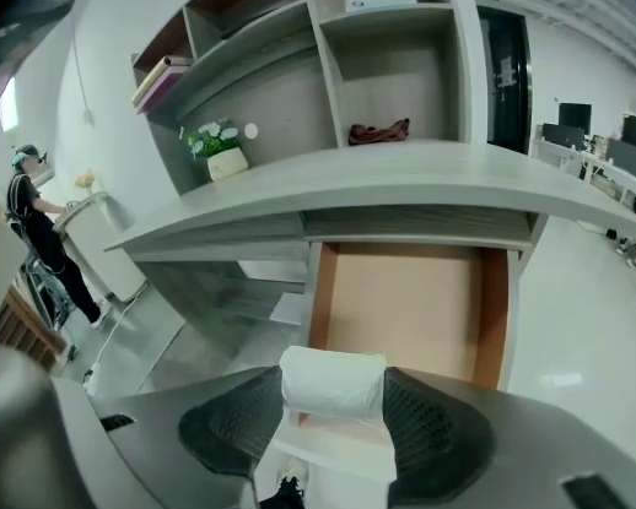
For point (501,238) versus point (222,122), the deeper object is point (222,122).
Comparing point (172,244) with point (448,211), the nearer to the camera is point (448,211).
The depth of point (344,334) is nineteen centimetres.
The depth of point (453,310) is fifteen centimetres.
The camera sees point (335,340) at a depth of nineteen centimetres.
